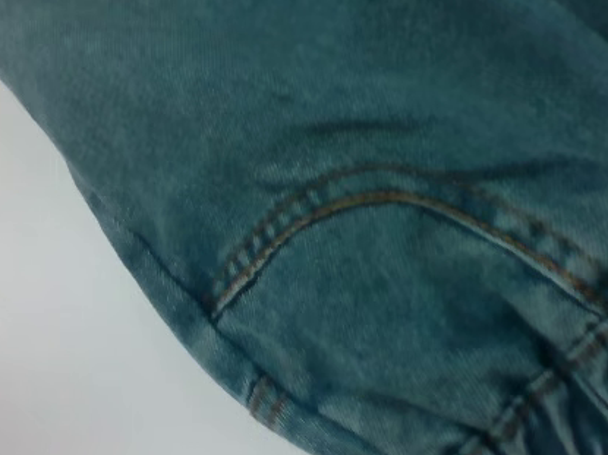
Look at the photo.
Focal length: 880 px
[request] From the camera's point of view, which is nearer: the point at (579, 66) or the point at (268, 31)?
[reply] point at (579, 66)
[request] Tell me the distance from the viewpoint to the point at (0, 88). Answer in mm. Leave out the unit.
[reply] 320
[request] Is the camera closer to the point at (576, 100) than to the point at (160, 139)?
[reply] yep
